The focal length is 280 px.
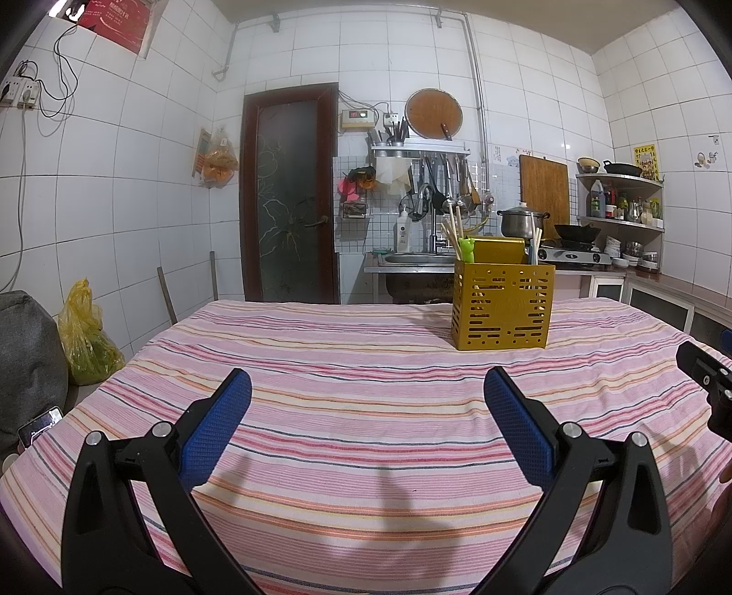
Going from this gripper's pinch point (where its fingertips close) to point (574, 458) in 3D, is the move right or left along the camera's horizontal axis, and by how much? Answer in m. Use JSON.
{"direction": "right", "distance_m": 0.053}

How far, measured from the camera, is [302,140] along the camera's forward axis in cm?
158.3

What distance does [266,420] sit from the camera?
24.0cm

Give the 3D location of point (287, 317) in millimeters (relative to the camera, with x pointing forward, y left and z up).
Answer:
(521, 149, -50)

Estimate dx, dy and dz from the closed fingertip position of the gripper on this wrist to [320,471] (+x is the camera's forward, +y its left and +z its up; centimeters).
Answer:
(5.5, 3.5, -10.4)

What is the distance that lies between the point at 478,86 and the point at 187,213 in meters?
2.059

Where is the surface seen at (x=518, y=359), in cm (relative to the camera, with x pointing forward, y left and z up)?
(34.3, -21.0, -9.5)

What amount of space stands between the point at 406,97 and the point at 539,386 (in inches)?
71.45

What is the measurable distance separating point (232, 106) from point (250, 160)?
47.3 cm

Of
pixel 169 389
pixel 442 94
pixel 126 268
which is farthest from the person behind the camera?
pixel 442 94

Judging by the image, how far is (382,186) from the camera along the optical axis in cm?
150.7

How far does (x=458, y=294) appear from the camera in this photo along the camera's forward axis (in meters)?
0.411

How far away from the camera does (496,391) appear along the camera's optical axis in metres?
0.094

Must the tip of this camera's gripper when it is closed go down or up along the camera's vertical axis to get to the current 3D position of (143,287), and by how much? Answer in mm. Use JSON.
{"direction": "up", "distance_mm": 54}

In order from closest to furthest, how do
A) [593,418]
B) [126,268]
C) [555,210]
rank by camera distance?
[593,418]
[126,268]
[555,210]

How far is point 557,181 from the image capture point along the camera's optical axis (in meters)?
1.549

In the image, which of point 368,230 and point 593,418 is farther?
point 368,230

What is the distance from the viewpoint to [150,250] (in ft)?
3.643

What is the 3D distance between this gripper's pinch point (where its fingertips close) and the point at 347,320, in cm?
38.4

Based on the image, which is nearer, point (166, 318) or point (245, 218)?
point (166, 318)

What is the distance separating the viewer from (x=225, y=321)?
1.598 ft

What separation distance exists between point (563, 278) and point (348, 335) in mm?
1291

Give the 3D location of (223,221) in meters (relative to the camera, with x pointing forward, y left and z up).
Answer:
(1.699, 0.964, 0.471)

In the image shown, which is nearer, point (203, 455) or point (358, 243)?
point (203, 455)

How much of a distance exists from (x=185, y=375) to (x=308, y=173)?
159.0cm

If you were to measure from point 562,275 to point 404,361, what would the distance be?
1278 mm

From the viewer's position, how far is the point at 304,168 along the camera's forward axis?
5.338 feet
